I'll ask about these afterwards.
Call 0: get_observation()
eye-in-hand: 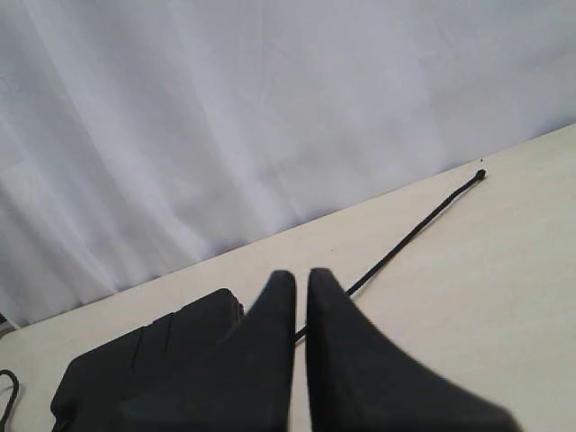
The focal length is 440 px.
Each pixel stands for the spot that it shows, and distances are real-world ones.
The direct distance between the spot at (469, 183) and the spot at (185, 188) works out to 439 millimeters.
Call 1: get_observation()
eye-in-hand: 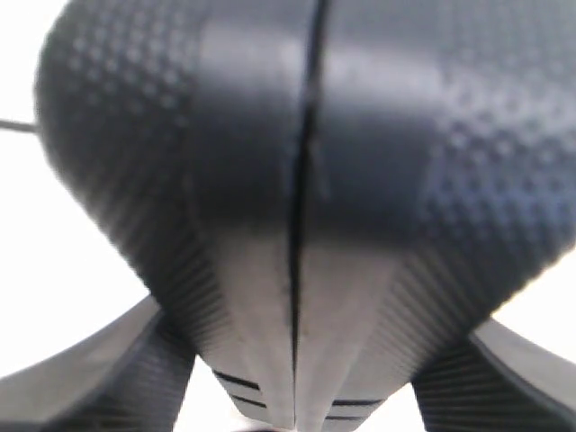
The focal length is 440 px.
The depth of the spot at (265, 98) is 45 millimeters.
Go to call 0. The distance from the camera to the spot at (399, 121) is 663 millimeters.
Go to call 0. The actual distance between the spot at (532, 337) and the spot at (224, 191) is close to 499 millimeters.
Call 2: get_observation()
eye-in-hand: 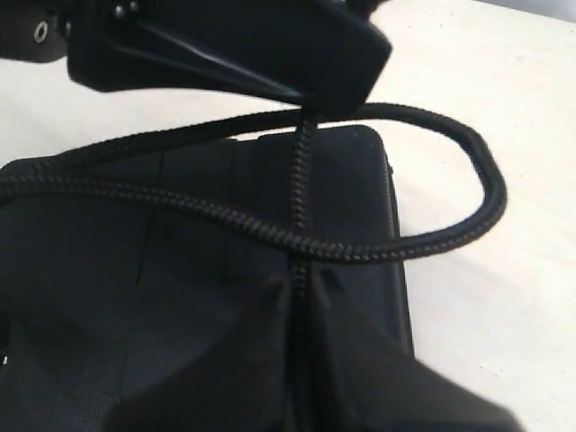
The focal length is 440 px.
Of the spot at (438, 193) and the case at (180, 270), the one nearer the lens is the case at (180, 270).
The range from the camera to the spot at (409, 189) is 270 millimeters.
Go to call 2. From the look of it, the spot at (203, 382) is 64 millimeters from the camera.
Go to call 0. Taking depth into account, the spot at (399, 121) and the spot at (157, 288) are 496 millimeters apart.
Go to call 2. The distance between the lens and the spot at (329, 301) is 95 millimeters.
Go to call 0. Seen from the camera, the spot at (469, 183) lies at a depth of 625 millimeters.
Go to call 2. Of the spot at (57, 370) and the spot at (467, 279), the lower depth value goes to the spot at (57, 370).
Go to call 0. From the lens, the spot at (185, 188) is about 739 millimeters away.
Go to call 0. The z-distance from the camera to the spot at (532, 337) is 361 millimeters.
